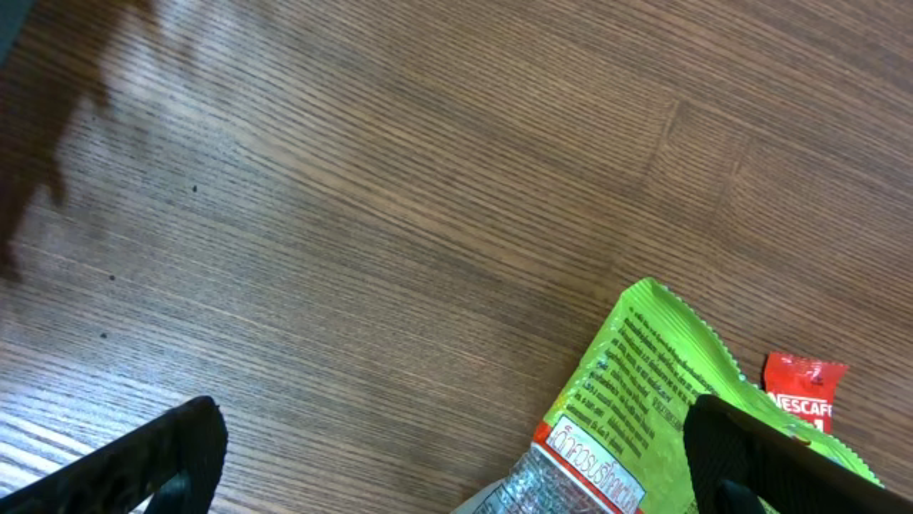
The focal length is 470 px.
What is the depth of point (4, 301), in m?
0.169
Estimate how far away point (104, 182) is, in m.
0.173
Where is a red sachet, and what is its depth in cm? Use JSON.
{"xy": [801, 379], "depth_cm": 20.4}
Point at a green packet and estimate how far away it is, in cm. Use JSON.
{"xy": [658, 361], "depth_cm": 17.3}
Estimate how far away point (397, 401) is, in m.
0.187
